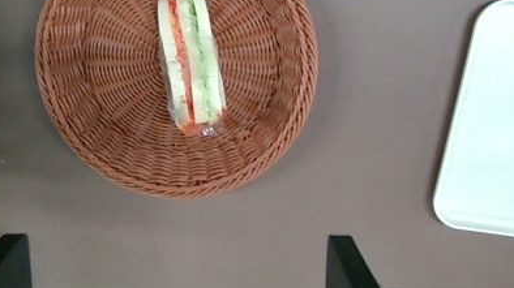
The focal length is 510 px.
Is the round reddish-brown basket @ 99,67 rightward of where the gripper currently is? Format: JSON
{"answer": false}
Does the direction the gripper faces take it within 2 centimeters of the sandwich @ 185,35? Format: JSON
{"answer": false}
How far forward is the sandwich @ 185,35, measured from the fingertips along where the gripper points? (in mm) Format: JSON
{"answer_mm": 339}
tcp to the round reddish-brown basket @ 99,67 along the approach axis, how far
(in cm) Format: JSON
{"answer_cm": 41}
